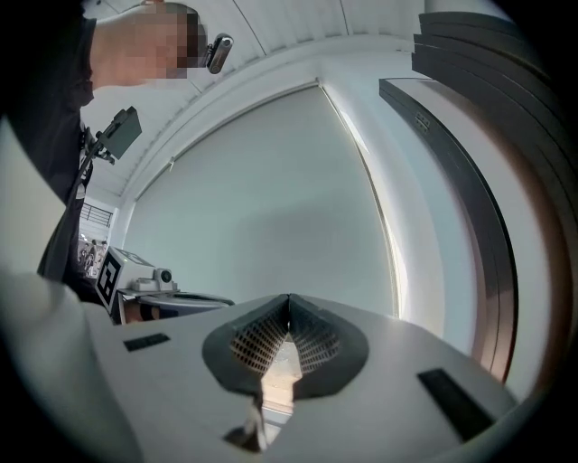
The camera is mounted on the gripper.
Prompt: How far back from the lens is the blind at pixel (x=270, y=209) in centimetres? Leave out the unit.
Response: 64.9

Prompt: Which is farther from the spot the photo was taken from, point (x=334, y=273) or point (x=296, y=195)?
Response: point (x=296, y=195)

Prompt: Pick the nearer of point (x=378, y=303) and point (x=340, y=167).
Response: point (x=378, y=303)

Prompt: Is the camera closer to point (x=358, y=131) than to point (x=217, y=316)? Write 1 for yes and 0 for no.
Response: 0

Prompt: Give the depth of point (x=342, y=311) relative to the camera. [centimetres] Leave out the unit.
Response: 7.3

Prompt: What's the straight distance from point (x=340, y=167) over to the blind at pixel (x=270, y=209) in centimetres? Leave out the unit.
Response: 38.1

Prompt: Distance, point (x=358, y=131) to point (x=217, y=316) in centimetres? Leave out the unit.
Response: 71.2

